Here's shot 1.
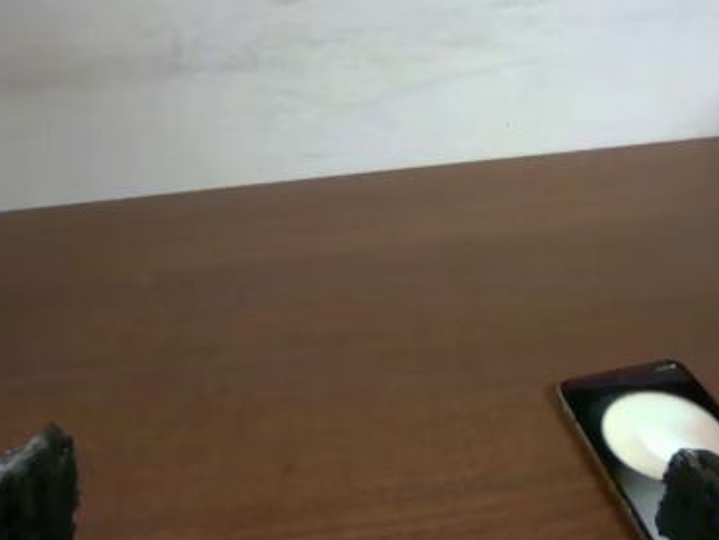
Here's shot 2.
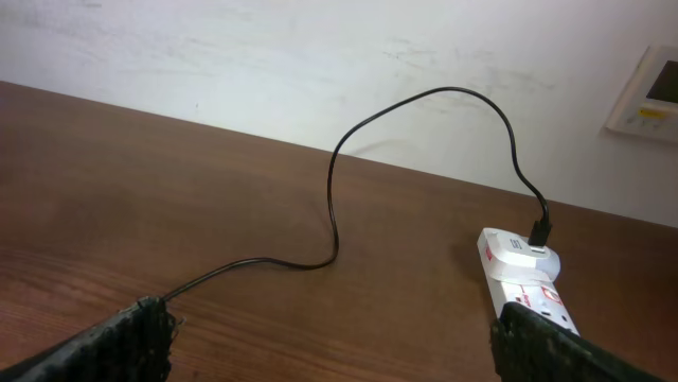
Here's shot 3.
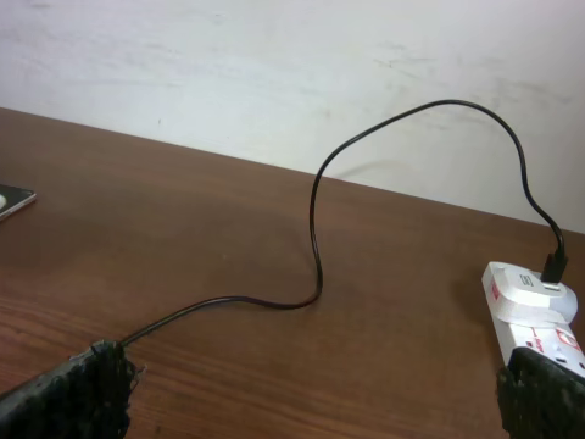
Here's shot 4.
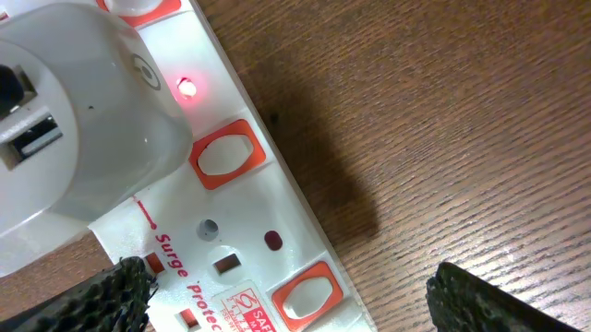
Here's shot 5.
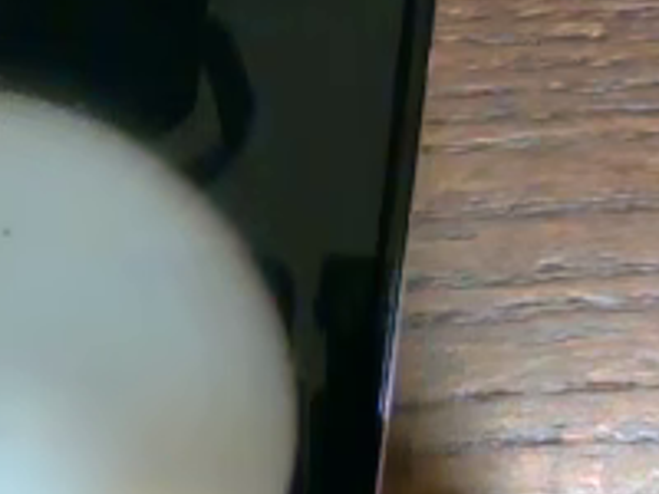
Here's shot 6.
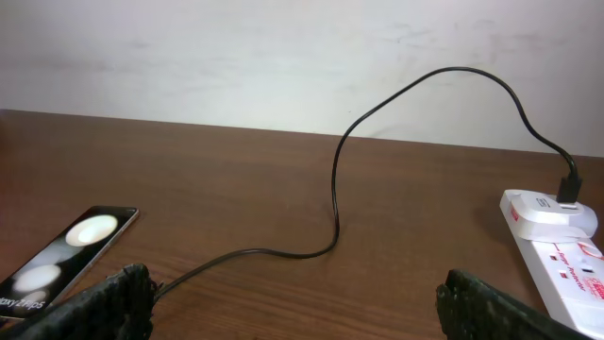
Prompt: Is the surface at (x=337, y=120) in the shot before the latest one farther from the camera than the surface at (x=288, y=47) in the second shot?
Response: no

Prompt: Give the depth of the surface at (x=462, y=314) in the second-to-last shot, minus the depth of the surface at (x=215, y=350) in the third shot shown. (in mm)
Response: -210

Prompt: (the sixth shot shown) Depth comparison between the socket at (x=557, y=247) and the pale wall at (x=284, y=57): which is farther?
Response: pale wall

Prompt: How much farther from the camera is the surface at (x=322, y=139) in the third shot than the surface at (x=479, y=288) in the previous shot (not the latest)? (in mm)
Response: 513

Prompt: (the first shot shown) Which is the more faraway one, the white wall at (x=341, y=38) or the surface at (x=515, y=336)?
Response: white wall at (x=341, y=38)

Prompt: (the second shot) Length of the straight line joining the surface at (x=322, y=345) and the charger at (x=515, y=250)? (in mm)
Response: 214

